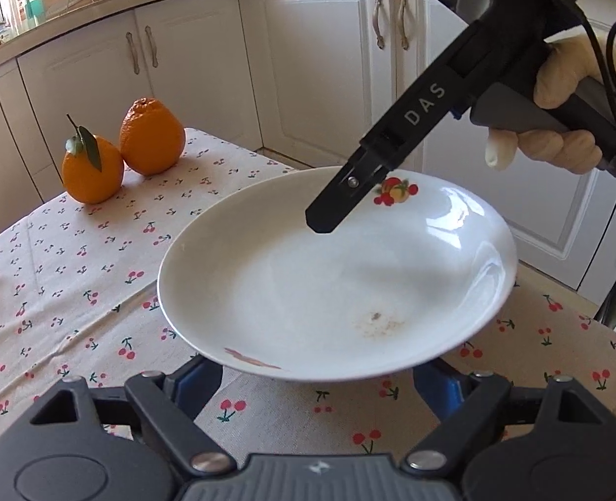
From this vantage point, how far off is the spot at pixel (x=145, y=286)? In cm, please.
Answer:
26.7cm
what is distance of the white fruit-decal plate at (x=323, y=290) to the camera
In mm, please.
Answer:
184mm
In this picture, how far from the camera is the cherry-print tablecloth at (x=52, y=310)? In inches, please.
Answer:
10.0in
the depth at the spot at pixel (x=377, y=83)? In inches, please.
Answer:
34.3in
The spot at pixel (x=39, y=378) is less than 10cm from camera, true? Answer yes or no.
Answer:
No
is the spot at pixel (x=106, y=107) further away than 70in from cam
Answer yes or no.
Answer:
No
